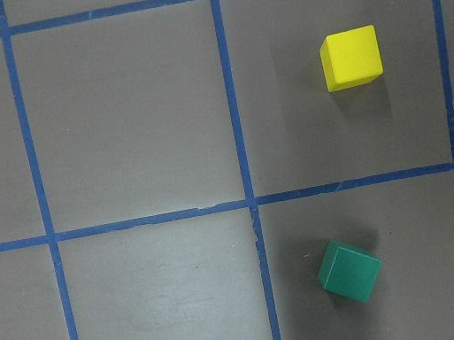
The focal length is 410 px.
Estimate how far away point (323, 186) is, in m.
0.476
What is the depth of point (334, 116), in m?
0.468
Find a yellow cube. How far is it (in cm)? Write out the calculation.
Position in the image: (350, 52)
Edge pixels: (322, 65), (379, 51)
Span in the image = sqrt((379 - 322)^2 + (65 - 51)^2) = 59 px
Actual span: about 5.9 cm
Distance from the camera = focal length * actual span / span in the image = 410 * 5.9 / 59 = 41.0 cm
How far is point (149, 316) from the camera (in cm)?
49.1
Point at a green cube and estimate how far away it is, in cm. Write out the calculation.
Position in the image: (348, 274)
Edge pixels: (322, 262), (375, 280)
Span in the image = sqrt((375 - 322)^2 + (280 - 262)^2) = 56 px
Actual span: about 6.0 cm
Distance from the camera = focal length * actual span / span in the image = 410 * 6.0 / 56 = 43.9 cm
